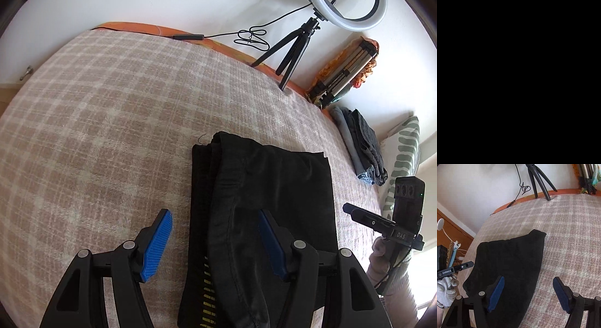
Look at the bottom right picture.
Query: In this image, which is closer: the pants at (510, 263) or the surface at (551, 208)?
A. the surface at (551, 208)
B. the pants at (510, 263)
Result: B
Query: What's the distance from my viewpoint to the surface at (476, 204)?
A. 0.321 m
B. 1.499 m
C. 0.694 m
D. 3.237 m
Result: C
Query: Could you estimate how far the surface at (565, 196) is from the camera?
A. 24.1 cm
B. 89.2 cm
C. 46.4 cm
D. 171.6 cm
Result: A
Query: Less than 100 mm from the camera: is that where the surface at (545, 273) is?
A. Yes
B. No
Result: B
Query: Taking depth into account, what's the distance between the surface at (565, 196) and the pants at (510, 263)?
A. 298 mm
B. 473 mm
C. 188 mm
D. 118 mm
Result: A
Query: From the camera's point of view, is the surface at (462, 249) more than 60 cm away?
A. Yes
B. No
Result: A
